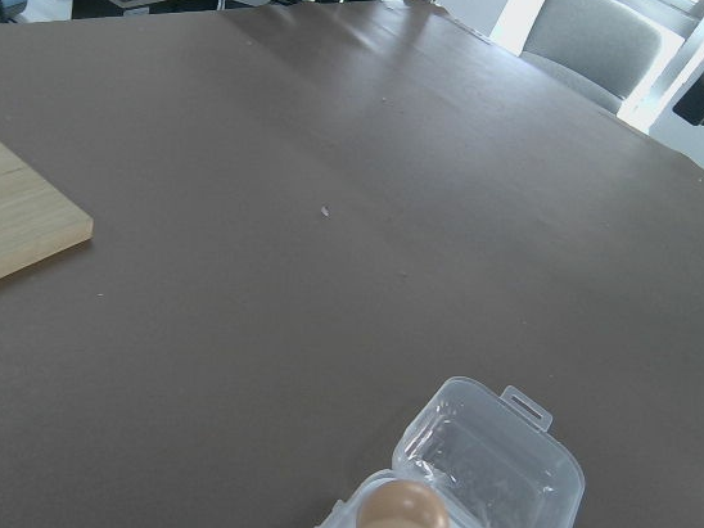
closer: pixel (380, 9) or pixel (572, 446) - Pixel (572, 446)
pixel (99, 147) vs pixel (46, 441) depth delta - 18.7 cm
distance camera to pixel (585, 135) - 94.7 cm
